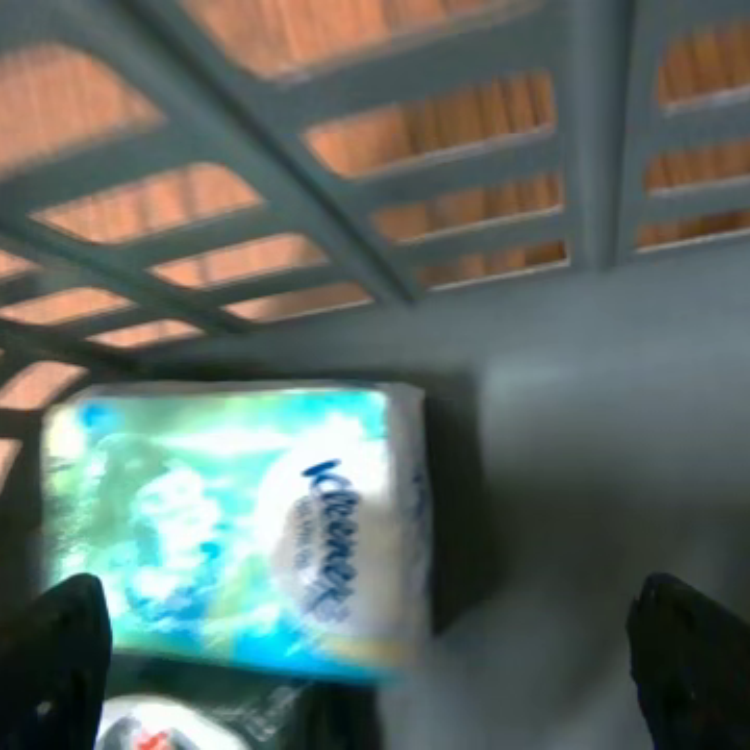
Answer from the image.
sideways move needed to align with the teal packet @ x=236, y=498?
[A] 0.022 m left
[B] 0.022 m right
A
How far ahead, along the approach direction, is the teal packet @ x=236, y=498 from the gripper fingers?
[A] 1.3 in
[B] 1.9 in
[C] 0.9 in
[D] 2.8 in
A
